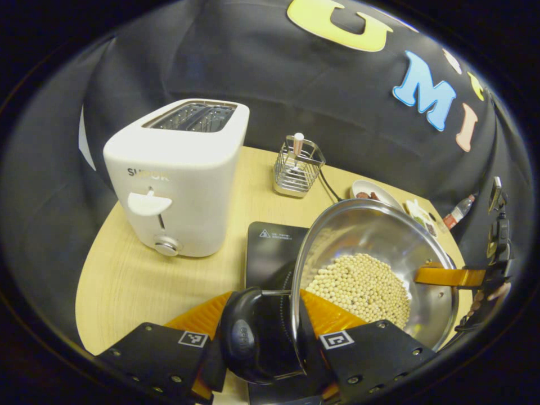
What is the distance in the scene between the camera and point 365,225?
239 millimetres

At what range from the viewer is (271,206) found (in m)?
0.358

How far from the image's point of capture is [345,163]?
58.1 cm

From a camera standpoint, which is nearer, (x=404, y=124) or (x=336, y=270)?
(x=336, y=270)

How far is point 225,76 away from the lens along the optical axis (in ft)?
1.055

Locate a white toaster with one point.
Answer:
[176,180]

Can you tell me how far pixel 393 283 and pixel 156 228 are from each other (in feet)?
1.181

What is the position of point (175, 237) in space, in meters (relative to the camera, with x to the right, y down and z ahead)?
(-0.111, 0.046, 0.186)

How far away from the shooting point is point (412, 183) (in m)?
0.699

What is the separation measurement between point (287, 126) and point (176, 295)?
49.6 centimetres

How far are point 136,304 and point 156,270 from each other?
67mm

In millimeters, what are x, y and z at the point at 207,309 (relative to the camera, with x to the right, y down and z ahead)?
(-45, 88, 104)

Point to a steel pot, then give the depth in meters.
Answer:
(367, 236), 0.247 meters

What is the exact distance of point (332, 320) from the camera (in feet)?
0.286

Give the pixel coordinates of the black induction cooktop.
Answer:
[271,247]

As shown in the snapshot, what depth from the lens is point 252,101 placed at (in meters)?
0.388

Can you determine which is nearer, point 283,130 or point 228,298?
point 228,298

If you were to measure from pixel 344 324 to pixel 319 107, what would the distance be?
0.517 metres

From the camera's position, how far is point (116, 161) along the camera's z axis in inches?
4.19

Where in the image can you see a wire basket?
(297, 169)

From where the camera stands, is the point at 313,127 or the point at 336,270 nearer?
the point at 336,270
